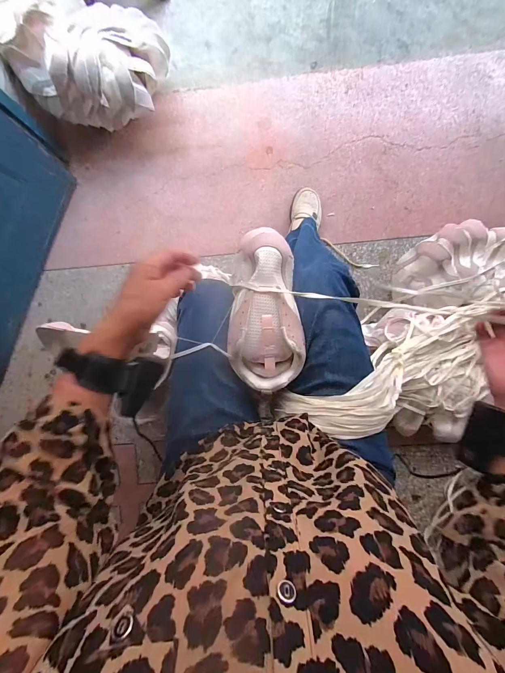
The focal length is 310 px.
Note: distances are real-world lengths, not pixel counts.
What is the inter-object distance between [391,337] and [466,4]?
4.159 ft

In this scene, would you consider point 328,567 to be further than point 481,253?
No

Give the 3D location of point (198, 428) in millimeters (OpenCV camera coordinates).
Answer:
(-81, 138, 470)

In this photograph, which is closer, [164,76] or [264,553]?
[264,553]

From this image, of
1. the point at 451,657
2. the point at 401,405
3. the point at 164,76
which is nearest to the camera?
the point at 451,657

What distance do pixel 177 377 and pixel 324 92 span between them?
1014mm

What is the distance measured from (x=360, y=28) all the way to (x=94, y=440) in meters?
1.439

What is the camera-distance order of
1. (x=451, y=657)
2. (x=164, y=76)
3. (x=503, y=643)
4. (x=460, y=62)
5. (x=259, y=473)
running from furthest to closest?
(x=460, y=62) → (x=164, y=76) → (x=259, y=473) → (x=503, y=643) → (x=451, y=657)

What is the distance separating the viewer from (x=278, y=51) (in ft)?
3.374

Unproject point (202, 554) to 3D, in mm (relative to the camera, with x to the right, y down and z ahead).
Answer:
(-34, 148, 215)

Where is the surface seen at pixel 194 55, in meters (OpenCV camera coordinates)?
(-0.191, -0.933, 1.044)

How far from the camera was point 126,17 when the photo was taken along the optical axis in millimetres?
924

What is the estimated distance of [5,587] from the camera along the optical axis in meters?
0.219

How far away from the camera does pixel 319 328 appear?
467mm

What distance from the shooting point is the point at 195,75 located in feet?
3.351

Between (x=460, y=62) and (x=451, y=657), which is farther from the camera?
(x=460, y=62)

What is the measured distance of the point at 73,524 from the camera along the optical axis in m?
0.269

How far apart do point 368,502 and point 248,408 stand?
0.252 meters

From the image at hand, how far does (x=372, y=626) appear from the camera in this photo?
0.593 feet

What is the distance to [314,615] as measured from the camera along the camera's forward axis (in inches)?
7.31

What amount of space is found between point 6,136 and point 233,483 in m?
0.961

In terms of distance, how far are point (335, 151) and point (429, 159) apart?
0.927 ft

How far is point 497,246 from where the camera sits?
2.568 feet
